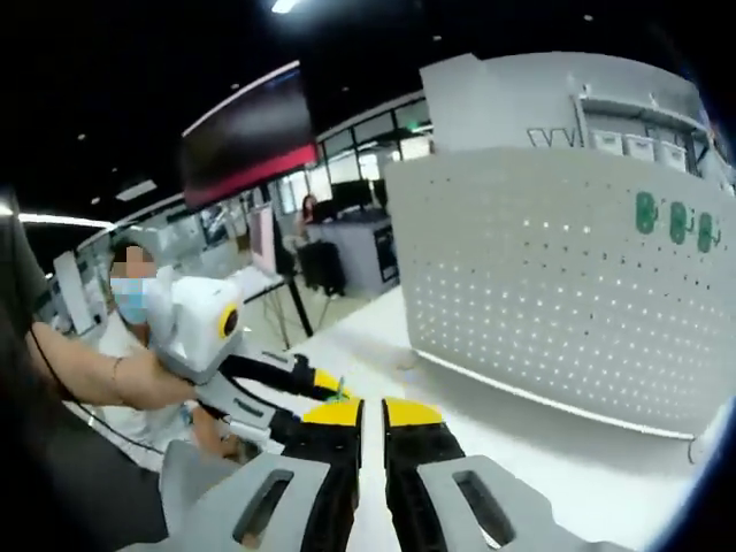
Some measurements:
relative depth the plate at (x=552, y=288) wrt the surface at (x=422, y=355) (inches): -9.4
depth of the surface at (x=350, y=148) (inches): 170.7
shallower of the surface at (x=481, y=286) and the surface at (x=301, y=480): surface at (x=301, y=480)
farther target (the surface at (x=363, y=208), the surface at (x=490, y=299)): surface at (x=363, y=208)
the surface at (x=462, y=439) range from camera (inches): 11.2
